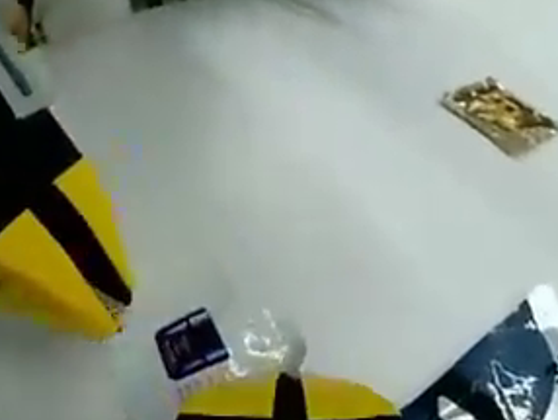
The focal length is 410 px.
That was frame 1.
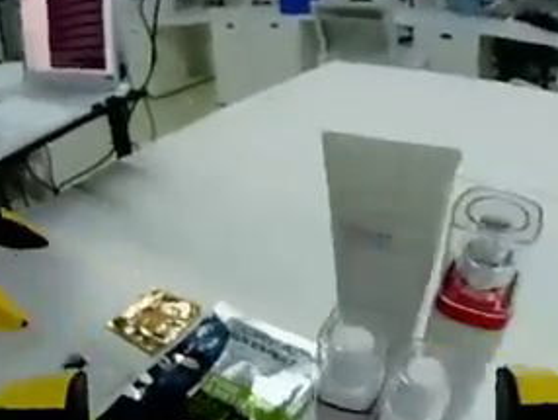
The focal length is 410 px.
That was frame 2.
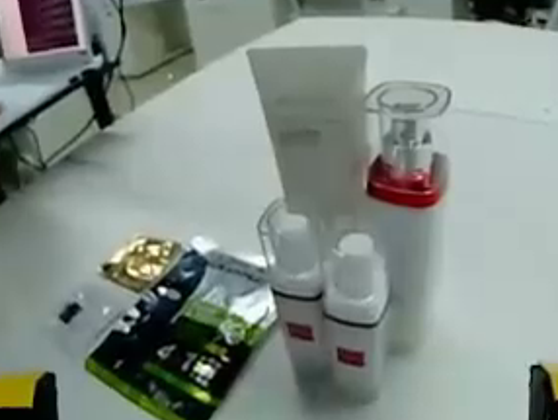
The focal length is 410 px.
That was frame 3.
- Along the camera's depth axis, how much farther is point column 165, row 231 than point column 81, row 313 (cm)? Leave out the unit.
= 8.0
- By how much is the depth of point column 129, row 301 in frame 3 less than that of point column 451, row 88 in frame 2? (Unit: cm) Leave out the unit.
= 57.3
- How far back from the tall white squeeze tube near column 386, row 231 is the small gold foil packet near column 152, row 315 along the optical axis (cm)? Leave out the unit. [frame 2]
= 17.0
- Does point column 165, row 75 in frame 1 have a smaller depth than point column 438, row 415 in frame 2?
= no
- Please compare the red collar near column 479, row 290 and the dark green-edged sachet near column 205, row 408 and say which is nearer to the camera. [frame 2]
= red collar
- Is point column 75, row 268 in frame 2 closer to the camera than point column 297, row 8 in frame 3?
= yes
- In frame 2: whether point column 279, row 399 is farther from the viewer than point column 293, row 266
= no
